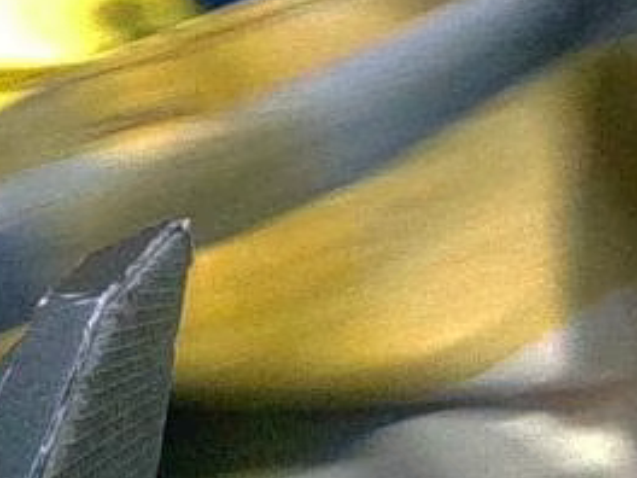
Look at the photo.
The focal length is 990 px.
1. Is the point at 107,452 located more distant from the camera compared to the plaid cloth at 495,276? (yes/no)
No.
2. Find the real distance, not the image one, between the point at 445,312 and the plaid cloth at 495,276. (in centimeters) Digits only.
0.8
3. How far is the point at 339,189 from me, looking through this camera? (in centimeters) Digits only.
12.2
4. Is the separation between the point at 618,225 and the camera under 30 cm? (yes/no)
Yes.
